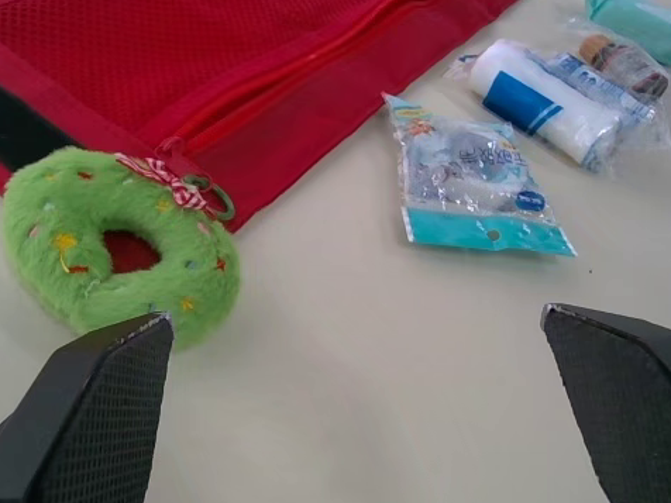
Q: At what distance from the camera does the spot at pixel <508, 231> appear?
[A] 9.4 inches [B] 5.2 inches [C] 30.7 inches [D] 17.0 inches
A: [A] 9.4 inches
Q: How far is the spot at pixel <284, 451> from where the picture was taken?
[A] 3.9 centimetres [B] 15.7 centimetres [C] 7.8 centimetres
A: [B] 15.7 centimetres
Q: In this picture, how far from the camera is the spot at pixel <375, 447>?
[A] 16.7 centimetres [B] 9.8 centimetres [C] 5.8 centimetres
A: [A] 16.7 centimetres
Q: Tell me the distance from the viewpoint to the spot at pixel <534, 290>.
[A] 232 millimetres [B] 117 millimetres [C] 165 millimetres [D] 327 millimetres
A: [A] 232 millimetres
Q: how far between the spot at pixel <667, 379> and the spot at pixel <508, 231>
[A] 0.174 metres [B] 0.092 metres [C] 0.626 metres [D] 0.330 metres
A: [A] 0.174 metres
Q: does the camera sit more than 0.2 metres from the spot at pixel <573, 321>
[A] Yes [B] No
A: [B] No
